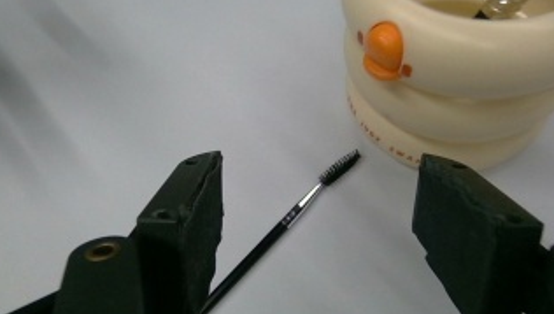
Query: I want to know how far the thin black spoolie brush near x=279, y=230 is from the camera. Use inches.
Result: 7.9 in.
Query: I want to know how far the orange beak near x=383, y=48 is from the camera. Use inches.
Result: 5.1 in.
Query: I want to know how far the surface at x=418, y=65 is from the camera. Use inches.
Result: 5.0 in.
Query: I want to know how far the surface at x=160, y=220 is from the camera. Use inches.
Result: 2.8 in.
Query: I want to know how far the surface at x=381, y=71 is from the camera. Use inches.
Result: 5.4 in.
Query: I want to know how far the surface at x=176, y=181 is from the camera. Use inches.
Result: 3.4 in.
